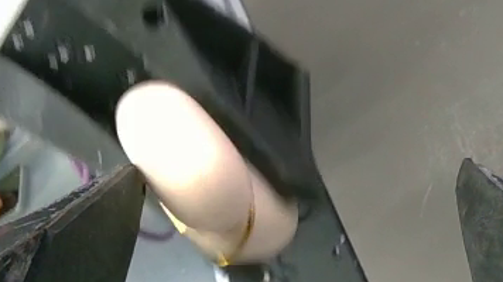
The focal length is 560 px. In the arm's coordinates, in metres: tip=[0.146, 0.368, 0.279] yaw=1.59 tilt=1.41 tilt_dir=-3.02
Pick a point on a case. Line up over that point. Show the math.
Case: pixel (195, 165)
Spot straight below the gripper: (312, 182)
Gap right in the picture: about -0.017 m
Gap up in the picture: about -0.001 m
Picture right, in the arm's axes = (cos(yaw), sin(yaw)) = (cos(1.59), sin(1.59)) = (-0.019, 1.000)
Picture up, in the arm's axes = (-sin(yaw), cos(yaw)) = (-1.000, -0.019)
Move = gap right * picture right + gap up * picture up = -0.017 * (-0.019, 1.000) + (-0.001) * (-1.000, -0.019) = (0.001, -0.017) m
New position = tip + move = (0.146, 0.368) + (0.001, -0.017) = (0.147, 0.351) m
Distance to move = sqrt(0.001^2 + (-0.017)^2) = 0.017 m
Lined up before moving (within 0.02 m)? 0.017 < 0.02, so yes
